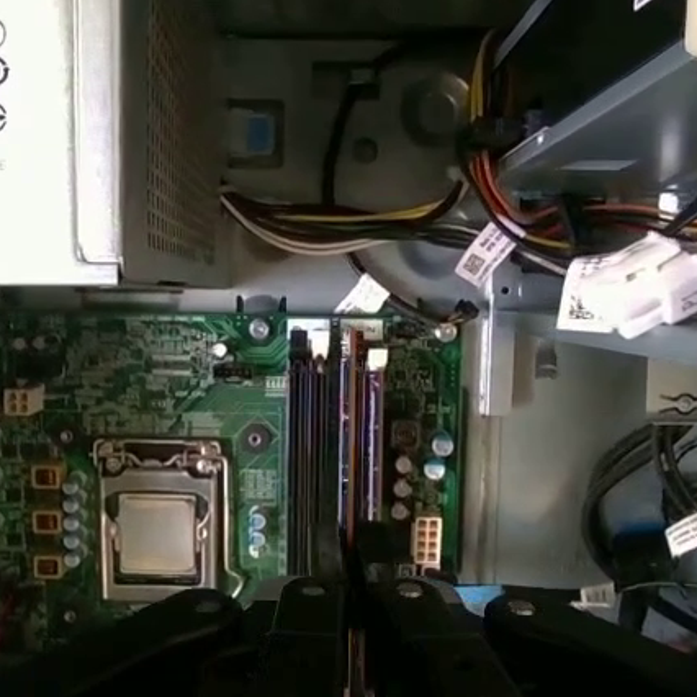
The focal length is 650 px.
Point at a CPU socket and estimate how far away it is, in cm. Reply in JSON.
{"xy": [162, 486], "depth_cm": 25.3}
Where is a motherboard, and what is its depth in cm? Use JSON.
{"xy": [64, 470], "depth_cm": 25.5}
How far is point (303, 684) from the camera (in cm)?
8.2
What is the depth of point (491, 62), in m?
0.214
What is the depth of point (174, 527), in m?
0.254
